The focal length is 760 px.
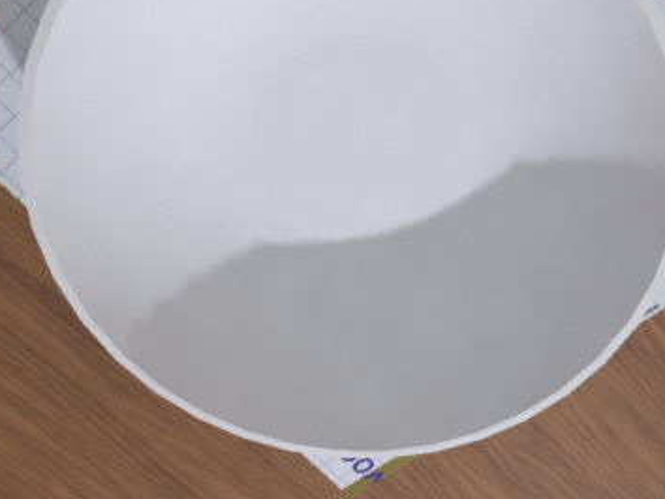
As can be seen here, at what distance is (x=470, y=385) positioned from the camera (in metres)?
0.245

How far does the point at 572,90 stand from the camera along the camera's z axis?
0.699 ft

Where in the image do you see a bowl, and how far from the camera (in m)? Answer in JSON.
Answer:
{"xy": [355, 143], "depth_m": 0.239}

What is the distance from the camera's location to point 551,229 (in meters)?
0.235

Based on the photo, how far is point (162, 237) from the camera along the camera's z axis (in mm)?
244

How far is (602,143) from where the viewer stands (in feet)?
0.703

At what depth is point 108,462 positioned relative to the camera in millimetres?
315

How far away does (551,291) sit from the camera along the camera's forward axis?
0.775 ft

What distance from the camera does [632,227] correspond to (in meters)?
0.213
